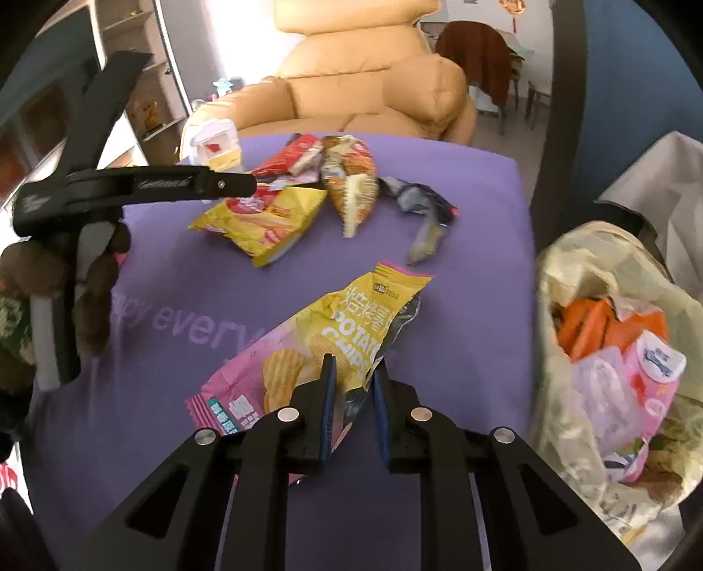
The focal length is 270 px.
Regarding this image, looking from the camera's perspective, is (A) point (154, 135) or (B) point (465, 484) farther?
(A) point (154, 135)

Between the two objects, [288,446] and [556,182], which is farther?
[556,182]

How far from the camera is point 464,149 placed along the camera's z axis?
270 mm

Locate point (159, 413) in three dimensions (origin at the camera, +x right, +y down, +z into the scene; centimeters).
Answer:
(-11.3, 7.0, 12.0)

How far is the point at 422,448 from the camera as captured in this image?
0.066 metres

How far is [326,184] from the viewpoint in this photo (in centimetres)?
19.6

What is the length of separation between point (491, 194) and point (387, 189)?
0.097 meters

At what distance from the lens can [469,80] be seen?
1261mm

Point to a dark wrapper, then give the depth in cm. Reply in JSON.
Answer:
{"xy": [422, 206], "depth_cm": 18.6}

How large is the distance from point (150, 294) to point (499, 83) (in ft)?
6.834

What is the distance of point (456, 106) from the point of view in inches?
14.24

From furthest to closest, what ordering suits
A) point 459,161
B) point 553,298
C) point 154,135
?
point 154,135 > point 459,161 > point 553,298

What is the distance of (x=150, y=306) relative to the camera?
0.171 meters

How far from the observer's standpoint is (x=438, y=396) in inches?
4.55

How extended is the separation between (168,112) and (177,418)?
6.965 ft

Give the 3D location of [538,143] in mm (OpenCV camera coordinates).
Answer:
(1521, -1239, 1567)

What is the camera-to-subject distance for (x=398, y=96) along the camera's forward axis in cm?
42.3

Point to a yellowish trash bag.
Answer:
(615,351)

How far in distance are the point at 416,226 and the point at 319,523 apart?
19.0 centimetres
